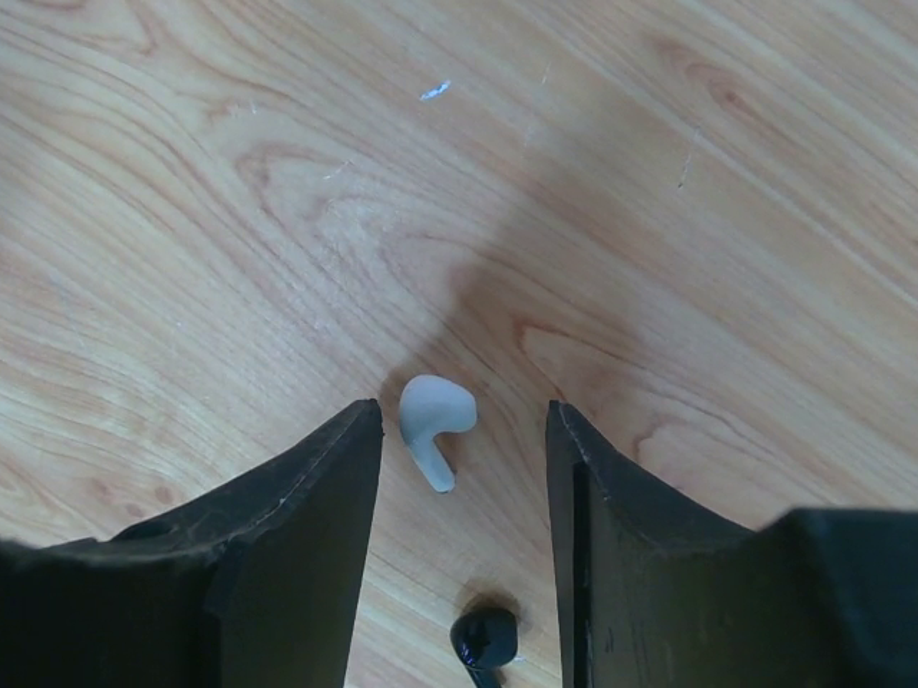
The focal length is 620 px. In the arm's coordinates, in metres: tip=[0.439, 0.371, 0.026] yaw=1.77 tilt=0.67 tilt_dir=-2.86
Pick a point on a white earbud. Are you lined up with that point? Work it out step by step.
White earbud: pixel (438, 402)
Going straight down, the gripper lands at: (457, 409)
Error right in the image ~ -0.005 m
Error up in the image ~ 0.002 m
Image right, in the arm's axes = (cos(yaw), sin(yaw)) = (cos(1.77), sin(1.77)) = (-0.198, 0.980)
Image up, in the arm's axes = (-sin(yaw), cos(yaw)) = (-0.980, -0.198)
Move = error right * image right + error up * image up = -0.005 * (-0.198, 0.980) + 0.002 * (-0.980, -0.198) = (-0.001, -0.005) m
Target = tip + move = (0.439, 0.371) + (-0.001, -0.005) = (0.438, 0.366) m
Distance to move = sqrt((-0.001)**2 + (-0.005)**2) = 0.005 m
Lined up (within 0.02 m)? 0.005 < 0.02, so yes
